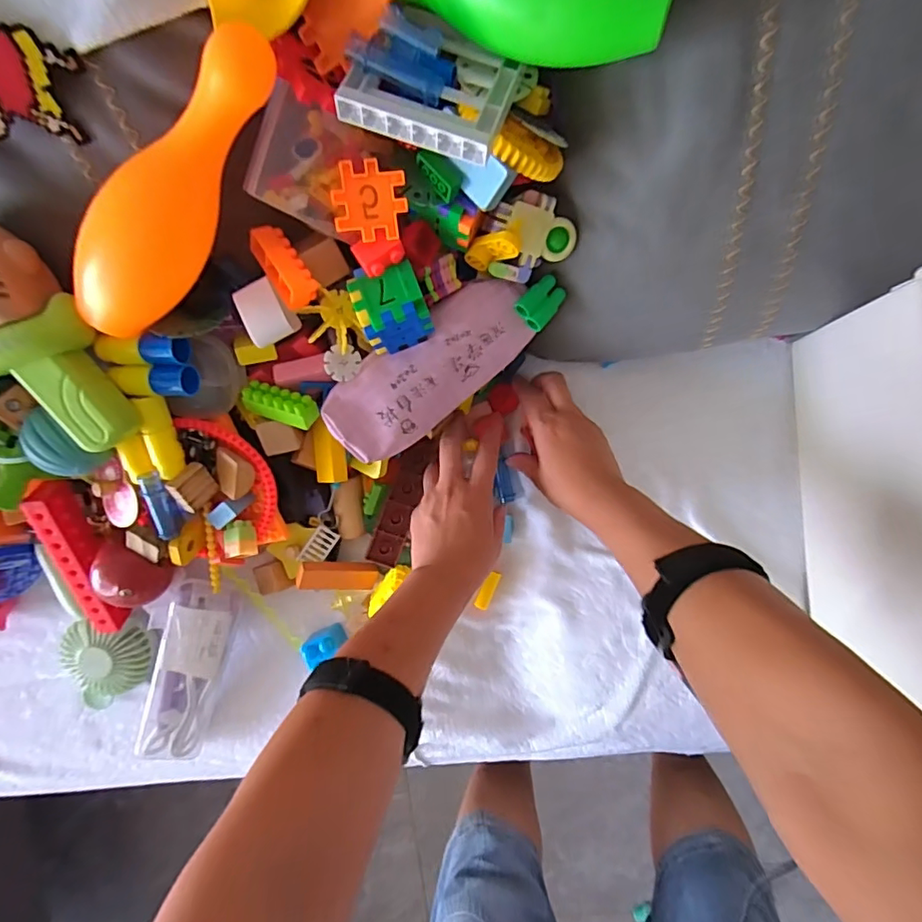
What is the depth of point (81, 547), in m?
0.461
